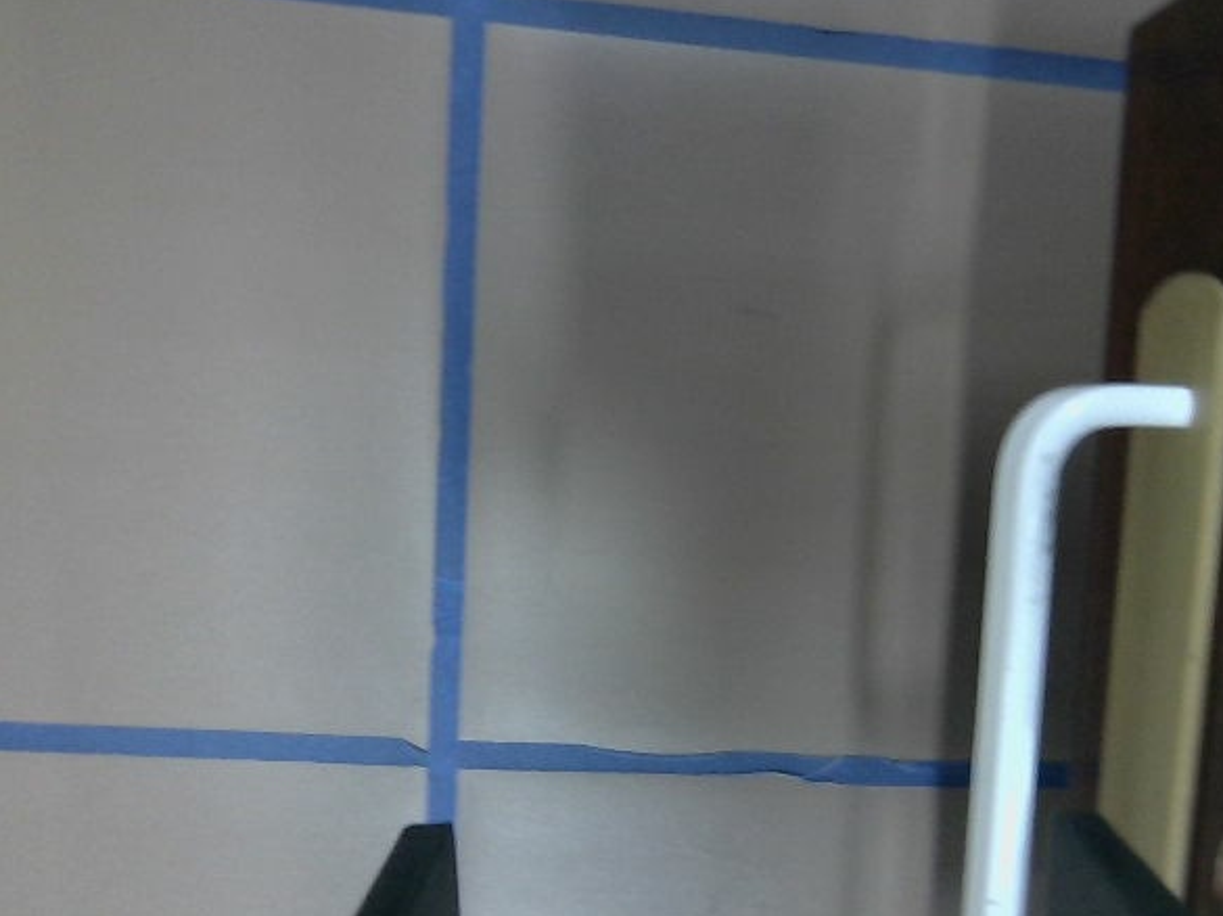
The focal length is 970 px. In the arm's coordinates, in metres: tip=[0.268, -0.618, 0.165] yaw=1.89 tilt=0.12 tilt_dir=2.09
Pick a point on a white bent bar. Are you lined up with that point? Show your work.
White bent bar: pixel (1012, 676)
Going straight down, the gripper lands at: (649, 617)
Offset right in the image ≈ 0.056 m
Offset up in the image ≈ 0.018 m (measured parallel to the ground, though from here the point appears below the landing spot)
Image right, in the arm's axes = (cos(yaw), sin(yaw)) = (cos(1.89), sin(1.89)) = (-0.314, 0.949)
Image up, in the arm's axes = (-sin(yaw), cos(yaw)) = (-0.949, -0.314)
Move = offset right * image right + offset up * image up = 0.056 * (-0.314, 0.949) + 0.018 * (-0.949, -0.314) = (-0.035, 0.047) m
Goal = tip + move = (0.268, -0.618) + (-0.035, 0.047) = (0.233, -0.571) m
Length of the move = sqrt((-0.035)^2 + 0.047^2) = 0.059 m
Lined up (within 0.02 m)? 0.059 >= 0.02, so no
